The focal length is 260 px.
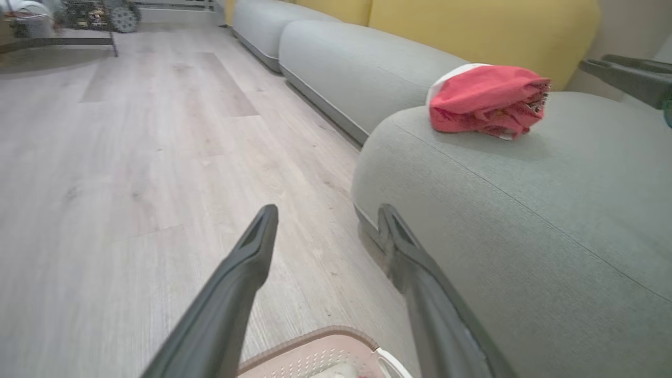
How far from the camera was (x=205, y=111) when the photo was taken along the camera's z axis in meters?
1.19

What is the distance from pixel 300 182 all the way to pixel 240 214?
0.742ft

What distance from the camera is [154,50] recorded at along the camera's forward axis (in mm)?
1884

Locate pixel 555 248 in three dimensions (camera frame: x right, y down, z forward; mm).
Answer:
(280, 87, 311)

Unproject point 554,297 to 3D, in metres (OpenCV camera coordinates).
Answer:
(0.279, 0.150, 0.309)

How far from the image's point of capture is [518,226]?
0.34 metres

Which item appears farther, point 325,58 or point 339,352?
point 325,58

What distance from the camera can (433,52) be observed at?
1.06 m

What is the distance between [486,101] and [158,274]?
2.326ft

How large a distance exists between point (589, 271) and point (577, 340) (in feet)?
0.30

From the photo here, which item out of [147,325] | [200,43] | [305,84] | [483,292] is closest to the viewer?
[483,292]

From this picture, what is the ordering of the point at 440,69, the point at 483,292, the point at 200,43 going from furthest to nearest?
the point at 200,43 → the point at 440,69 → the point at 483,292

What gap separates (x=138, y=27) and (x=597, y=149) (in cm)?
348.1

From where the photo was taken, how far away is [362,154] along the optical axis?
23.20 inches

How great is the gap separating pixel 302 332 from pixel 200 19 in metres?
3.63

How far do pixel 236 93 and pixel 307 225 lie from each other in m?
1.02

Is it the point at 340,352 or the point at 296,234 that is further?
the point at 296,234

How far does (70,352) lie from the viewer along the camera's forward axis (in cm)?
40.7

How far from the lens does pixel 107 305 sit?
0.48 m

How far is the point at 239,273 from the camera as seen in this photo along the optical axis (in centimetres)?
7.6

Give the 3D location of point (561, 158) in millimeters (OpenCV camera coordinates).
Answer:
(369, -33, 401)

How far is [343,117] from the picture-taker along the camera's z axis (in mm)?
1082

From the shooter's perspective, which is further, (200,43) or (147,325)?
(200,43)
